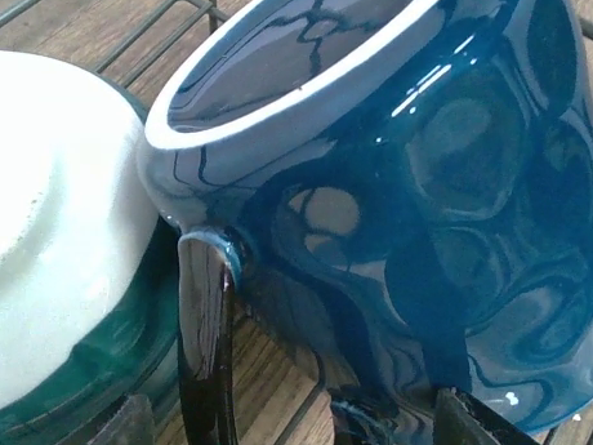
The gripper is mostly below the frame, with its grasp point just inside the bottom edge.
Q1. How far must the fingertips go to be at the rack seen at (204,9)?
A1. 20.3 cm

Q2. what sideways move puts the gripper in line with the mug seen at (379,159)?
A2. Right 1.1 cm

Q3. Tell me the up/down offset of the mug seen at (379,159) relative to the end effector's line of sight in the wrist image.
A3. Up 5.3 cm

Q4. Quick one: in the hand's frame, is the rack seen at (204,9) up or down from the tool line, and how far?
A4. Up 7.1 cm

